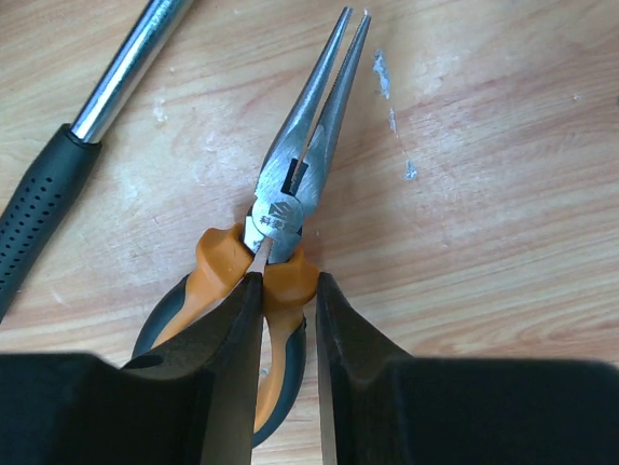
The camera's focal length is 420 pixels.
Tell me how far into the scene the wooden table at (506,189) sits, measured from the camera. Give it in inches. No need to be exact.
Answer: 5 in.
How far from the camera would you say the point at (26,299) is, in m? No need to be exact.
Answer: 0.18 m.
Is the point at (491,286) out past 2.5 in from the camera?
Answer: Yes.
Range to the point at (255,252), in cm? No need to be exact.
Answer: 13 cm.
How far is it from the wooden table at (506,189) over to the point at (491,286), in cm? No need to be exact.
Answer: 4 cm.
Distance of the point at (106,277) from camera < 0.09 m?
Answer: No.
